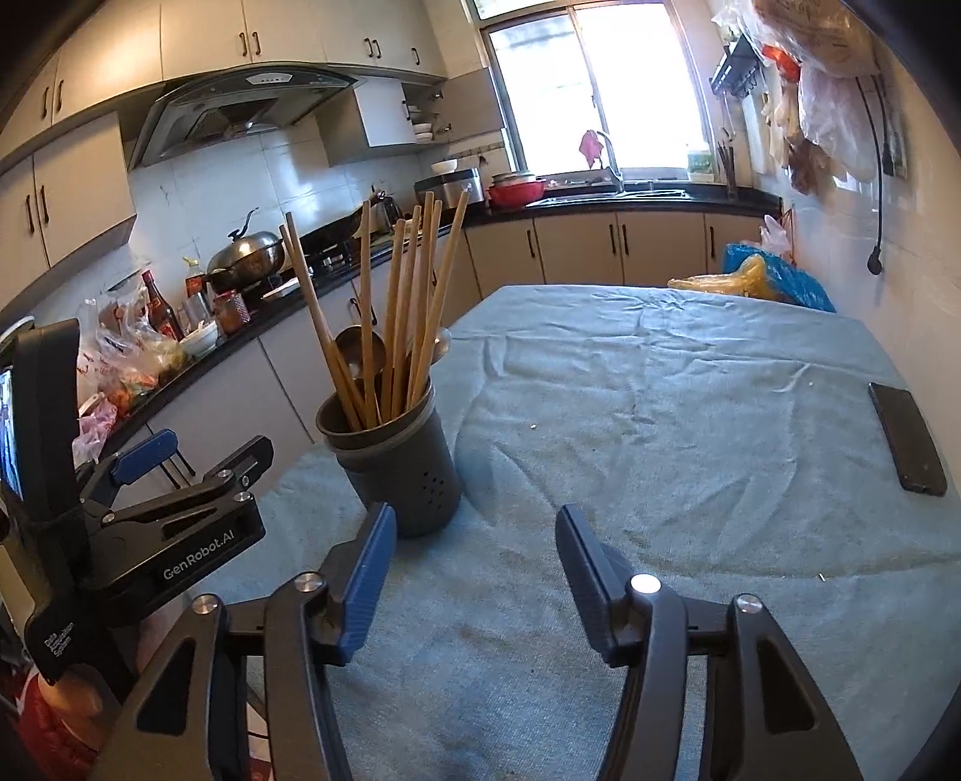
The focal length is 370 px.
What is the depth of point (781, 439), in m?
0.24
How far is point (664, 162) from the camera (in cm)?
143.5
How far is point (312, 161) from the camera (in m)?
1.36
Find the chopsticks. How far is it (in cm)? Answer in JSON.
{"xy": [403, 301], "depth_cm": 24.9}
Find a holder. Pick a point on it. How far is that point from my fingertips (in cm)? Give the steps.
Where the fingertips would meet: pixel (476, 516), depth ~ 12.9 cm
Holder: pixel (400, 463), depth ~ 22.0 cm
Ahead = object depth - fingertip depth = 22.0 - 12.9 = 9.1 cm
Right of the fingertips ~ -4.6 cm
Down from the fingertips ~ -0.7 cm
Straight-line distance = sqrt(ahead**2 + right**2 + down**2) = sqrt(9.1**2 + (-4.6)**2 + (-0.7)**2) = 10.2 cm
